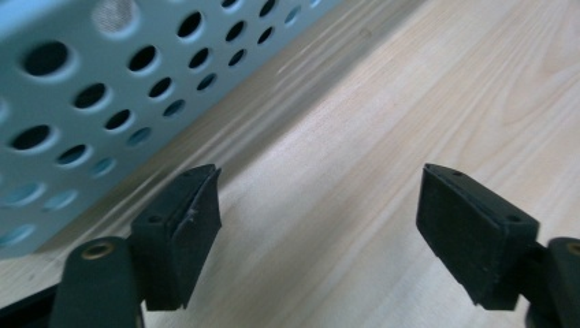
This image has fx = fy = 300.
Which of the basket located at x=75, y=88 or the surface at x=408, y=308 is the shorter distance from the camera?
the basket located at x=75, y=88
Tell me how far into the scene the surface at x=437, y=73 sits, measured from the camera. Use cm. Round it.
Depth: 15 cm.
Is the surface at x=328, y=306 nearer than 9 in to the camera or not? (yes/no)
yes
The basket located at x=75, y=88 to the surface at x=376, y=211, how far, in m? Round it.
Close to 0.11 m.
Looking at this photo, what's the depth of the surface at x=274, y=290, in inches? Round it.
5 in, roughly.
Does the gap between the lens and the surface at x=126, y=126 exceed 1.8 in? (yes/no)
yes
